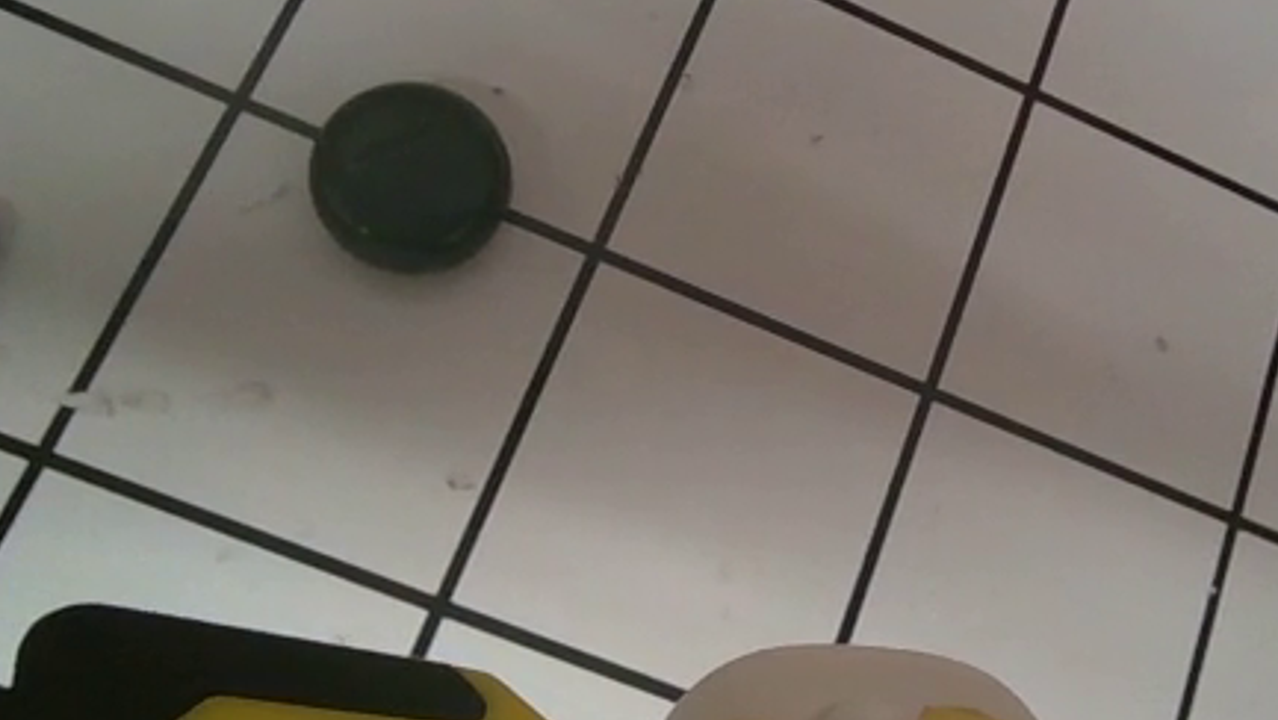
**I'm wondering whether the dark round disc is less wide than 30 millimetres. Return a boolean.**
False

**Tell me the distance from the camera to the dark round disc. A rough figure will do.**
290 millimetres.

